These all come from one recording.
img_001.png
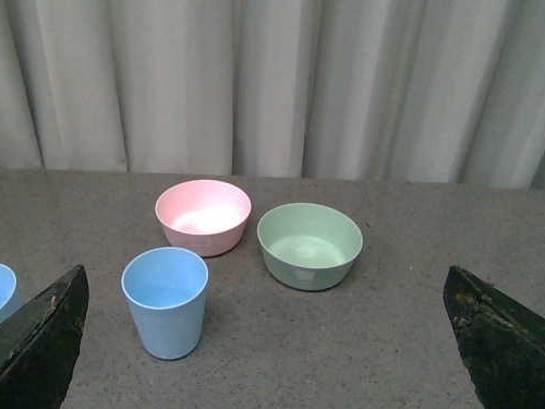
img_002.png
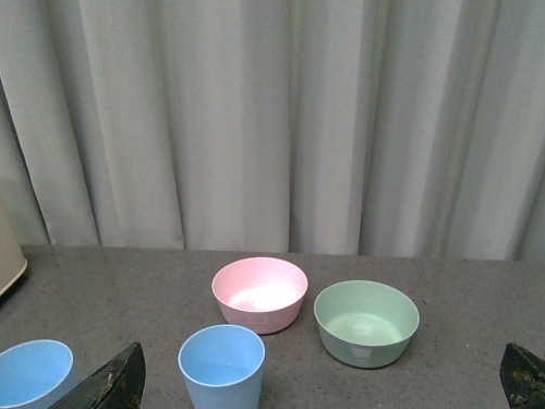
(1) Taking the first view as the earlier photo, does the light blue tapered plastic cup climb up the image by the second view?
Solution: no
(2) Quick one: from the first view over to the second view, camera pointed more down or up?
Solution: up
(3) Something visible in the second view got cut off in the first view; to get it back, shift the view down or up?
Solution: up
